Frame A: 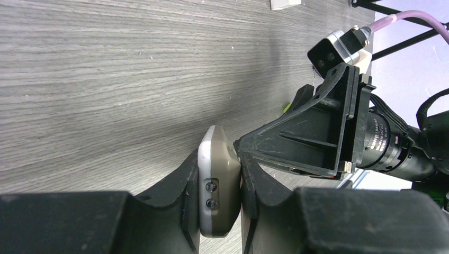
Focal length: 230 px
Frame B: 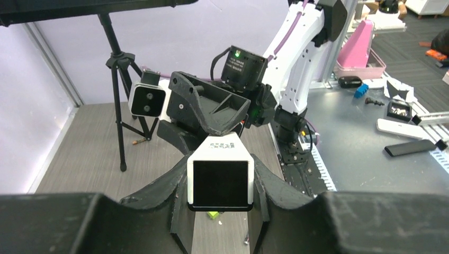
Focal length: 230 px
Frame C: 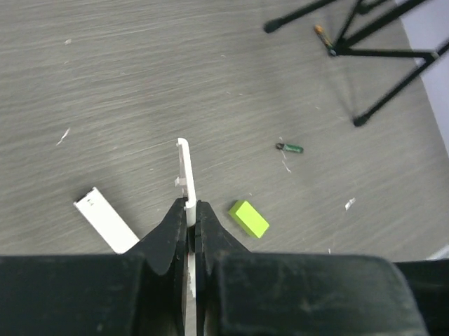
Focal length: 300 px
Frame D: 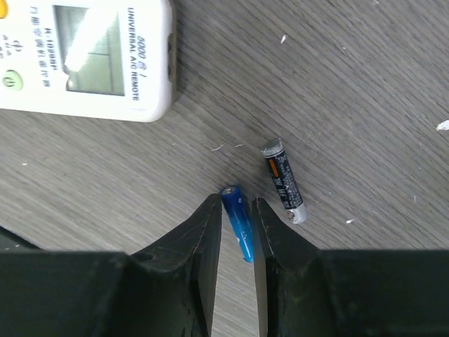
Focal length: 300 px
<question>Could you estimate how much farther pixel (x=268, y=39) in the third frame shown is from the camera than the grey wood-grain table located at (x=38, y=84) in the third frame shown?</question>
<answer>The depth gap between the grey wood-grain table located at (x=38, y=84) in the third frame shown and the farther pixel (x=268, y=39) in the third frame shown is 15.5 cm.</answer>
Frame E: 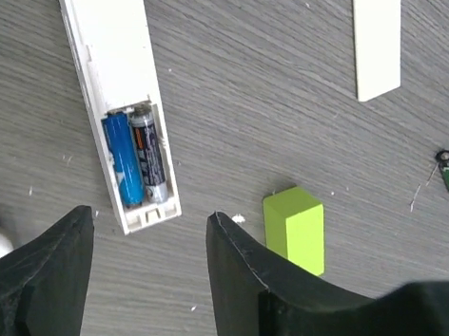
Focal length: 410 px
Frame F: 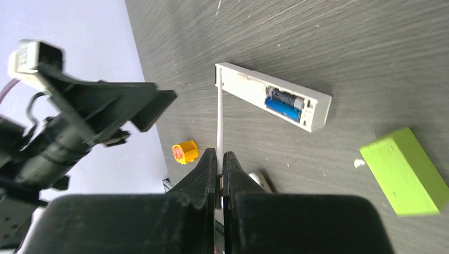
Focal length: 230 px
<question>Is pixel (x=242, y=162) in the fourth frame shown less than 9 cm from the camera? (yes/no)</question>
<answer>No.</answer>
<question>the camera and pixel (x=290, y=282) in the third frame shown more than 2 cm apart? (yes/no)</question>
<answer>Yes.</answer>
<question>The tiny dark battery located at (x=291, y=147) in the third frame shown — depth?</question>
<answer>In camera coordinates, the tiny dark battery located at (x=291, y=147) in the third frame shown has a depth of 48.0 cm.</answer>
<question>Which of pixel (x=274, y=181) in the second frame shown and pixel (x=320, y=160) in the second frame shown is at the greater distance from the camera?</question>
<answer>Out of pixel (x=274, y=181) in the second frame shown and pixel (x=320, y=160) in the second frame shown, the one further from the camera is pixel (x=320, y=160) in the second frame shown.</answer>
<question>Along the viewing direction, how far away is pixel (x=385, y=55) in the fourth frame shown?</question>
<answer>Seen from the camera, pixel (x=385, y=55) in the fourth frame shown lies at a depth of 12.0 cm.</answer>
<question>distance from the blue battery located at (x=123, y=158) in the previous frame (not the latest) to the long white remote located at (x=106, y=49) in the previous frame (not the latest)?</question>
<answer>Measured point to point, the blue battery located at (x=123, y=158) in the previous frame (not the latest) and the long white remote located at (x=106, y=49) in the previous frame (not the latest) are 4.5 cm apart.</answer>
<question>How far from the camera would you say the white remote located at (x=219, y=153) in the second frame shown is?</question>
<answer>The white remote located at (x=219, y=153) in the second frame shown appears at a camera distance of 11.1 cm.</answer>
